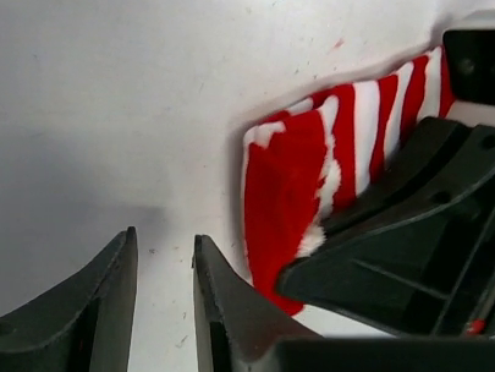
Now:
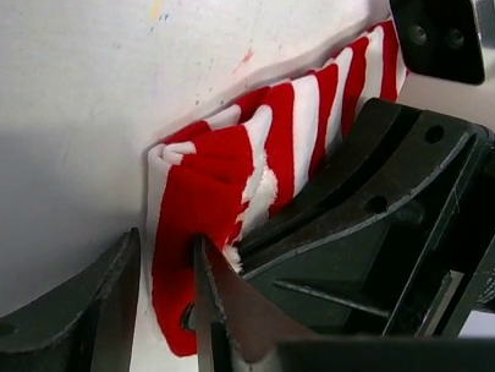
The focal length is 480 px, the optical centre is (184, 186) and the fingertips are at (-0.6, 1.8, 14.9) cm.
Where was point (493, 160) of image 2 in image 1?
out of view
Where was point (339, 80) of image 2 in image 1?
[398, 91]
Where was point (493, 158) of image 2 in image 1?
out of view
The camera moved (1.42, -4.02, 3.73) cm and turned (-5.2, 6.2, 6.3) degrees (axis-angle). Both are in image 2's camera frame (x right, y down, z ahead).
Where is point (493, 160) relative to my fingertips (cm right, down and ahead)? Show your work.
In image 1: out of view, so can't triangulate
Estimated depth ≈ 17.2 cm
Right of the camera = (x − centre x) × depth / focal length = (493 − 184) × 17.2 / 480 = 11.1 cm
Down from the camera = (y − centre y) × depth / focal length = (160 − 186) × 17.2 / 480 = -0.9 cm
Offset = (right, down, depth) − fingertips = (11.1, -0.9, 17.2) − (-0.6, 1.8, 14.9) = (11.7, -2.7, 2.3) cm
Would closing now pinch that exact spot? no
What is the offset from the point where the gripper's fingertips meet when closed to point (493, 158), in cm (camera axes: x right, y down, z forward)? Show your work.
In image 1: out of view, so can't triangulate
Estimated depth ≈ 17.2 cm
Right of the camera = (x − centre x) × depth / focal length = (493 − 184) × 17.2 / 480 = 11.1 cm
Down from the camera = (y − centre y) × depth / focal length = (158 − 186) × 17.2 / 480 = -1.0 cm
Offset = (right, down, depth) − fingertips = (11.1, -1.0, 17.2) − (-0.6, 1.8, 14.9) = (11.7, -2.8, 2.3) cm
Would closing now pinch that exact spot? no
